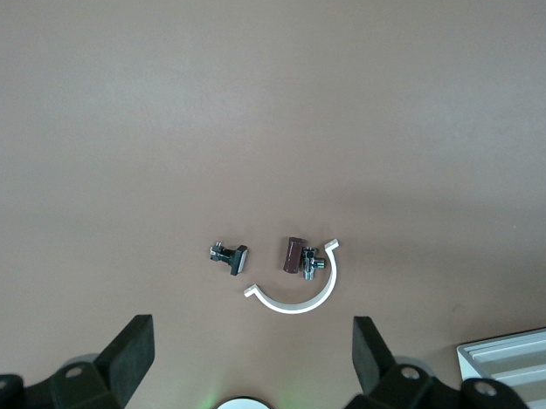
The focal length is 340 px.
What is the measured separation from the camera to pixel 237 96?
58.2cm

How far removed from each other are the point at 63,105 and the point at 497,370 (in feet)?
2.939

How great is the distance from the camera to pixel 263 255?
634mm

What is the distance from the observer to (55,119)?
598mm

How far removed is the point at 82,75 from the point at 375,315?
0.688 metres

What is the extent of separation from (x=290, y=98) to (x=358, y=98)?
0.381 feet

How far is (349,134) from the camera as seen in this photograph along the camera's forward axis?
58.8cm

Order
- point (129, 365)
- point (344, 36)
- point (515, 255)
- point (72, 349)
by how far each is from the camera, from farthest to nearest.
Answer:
point (72, 349), point (515, 255), point (344, 36), point (129, 365)

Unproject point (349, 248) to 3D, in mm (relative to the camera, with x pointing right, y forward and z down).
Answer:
(142, 626, 83)

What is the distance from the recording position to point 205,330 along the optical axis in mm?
666

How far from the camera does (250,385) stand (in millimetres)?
687

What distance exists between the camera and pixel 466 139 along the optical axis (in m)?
0.584

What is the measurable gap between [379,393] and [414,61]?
59.1 cm

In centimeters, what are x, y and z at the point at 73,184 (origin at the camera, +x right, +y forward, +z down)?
(-36.6, 61.9, -3.7)

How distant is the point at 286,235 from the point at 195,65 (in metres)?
0.336

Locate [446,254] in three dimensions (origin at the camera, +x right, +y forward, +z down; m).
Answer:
(0.323, 0.623, 0.092)

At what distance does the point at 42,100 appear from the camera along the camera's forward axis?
0.592m

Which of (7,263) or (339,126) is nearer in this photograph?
(339,126)

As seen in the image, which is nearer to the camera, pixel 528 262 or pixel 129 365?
pixel 129 365

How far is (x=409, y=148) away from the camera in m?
0.590

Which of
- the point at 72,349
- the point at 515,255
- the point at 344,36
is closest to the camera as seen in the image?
the point at 344,36

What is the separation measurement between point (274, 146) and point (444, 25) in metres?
0.340
